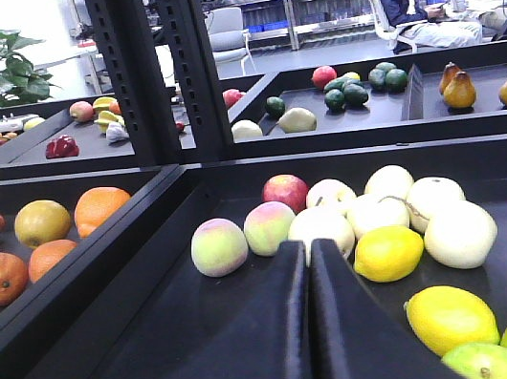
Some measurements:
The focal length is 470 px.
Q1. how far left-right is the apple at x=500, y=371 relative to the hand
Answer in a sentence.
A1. Taken left-right from the claw, the apple at x=500, y=371 is located 14.4 centimetres to the right.

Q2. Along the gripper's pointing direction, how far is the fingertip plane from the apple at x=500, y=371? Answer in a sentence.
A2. Measured along the approach axis, the fingertips are short of the apple at x=500, y=371 by 16.5 centimetres.

